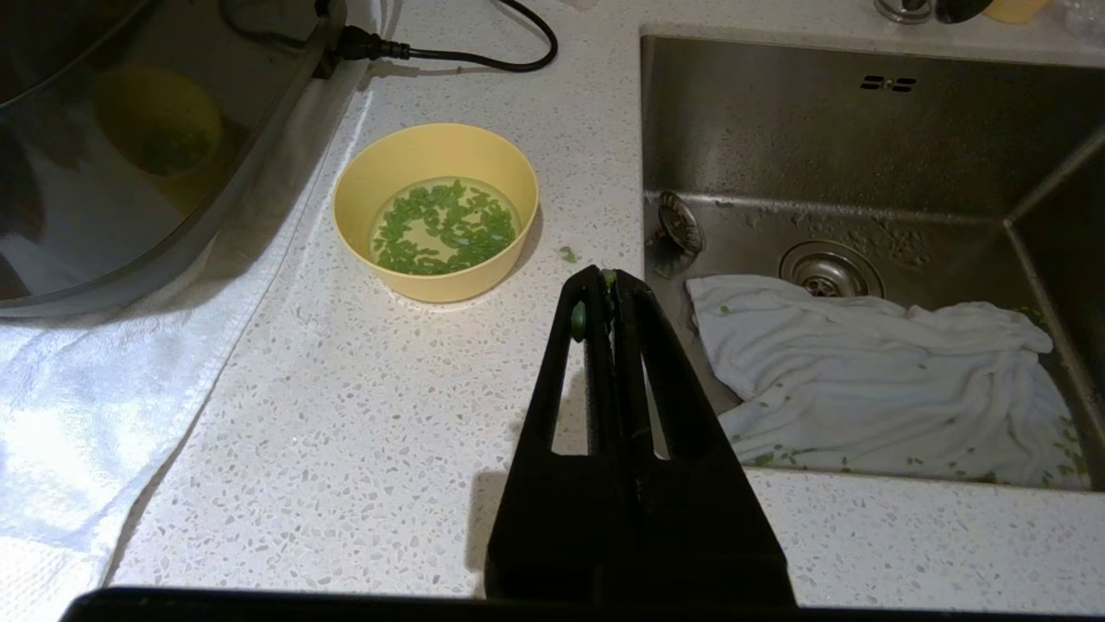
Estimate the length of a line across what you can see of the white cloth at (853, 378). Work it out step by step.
True span ≈ 30.4 cm
Endpoints: (710, 367), (1061, 394)
Apparent span = √((1061 − 710)² + (394 − 367)²) = 352 px
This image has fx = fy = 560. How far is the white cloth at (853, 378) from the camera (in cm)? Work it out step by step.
Depth = focal length × true span ÷ apparent span = 560 × 30.4 ÷ 352 = 48.4 cm
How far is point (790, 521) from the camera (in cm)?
28.1
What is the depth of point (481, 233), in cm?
34.6
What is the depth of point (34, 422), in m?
0.312
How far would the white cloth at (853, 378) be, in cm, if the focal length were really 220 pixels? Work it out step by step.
Depth = focal length × true span ÷ apparent span = 220 × 30.4 ÷ 352 = 19.0 cm
